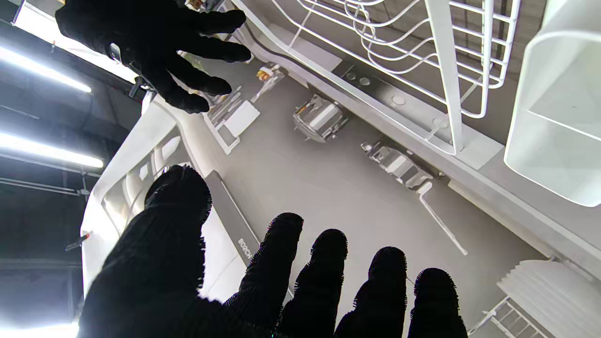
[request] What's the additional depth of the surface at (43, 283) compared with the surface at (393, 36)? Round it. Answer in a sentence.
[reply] The distance from the camera to the surface at (43, 283) exceeds that to the surface at (393, 36) by 211 centimetres.
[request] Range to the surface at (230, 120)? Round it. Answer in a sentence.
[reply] The camera's distance to the surface at (230, 120) comes out to 77 centimetres.
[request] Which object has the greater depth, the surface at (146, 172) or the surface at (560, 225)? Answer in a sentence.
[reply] Depth comparison of the surface at (146, 172) and the surface at (560, 225): the farther is the surface at (146, 172).
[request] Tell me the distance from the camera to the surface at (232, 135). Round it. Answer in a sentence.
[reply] Looking through the camera, the surface at (232, 135) is about 73 centimetres away.
